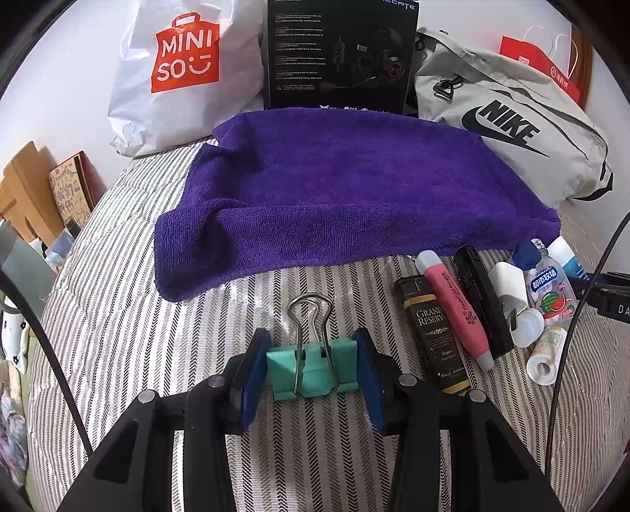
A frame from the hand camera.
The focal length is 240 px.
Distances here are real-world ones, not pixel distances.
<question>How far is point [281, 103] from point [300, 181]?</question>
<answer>About 196 millimeters, straight-line.</answer>
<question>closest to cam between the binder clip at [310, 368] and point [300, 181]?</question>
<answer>Should be the binder clip at [310, 368].</answer>
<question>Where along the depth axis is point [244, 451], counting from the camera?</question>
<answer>Estimated at 89 millimeters.</answer>
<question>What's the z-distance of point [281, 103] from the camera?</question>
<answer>Its depth is about 290 millimeters.</answer>
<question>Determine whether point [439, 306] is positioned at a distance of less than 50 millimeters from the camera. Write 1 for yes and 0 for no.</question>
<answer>0</answer>
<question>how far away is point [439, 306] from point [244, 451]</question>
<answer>131 millimeters or so.</answer>
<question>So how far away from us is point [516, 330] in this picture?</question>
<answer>Somewhere near 116 millimeters.</answer>
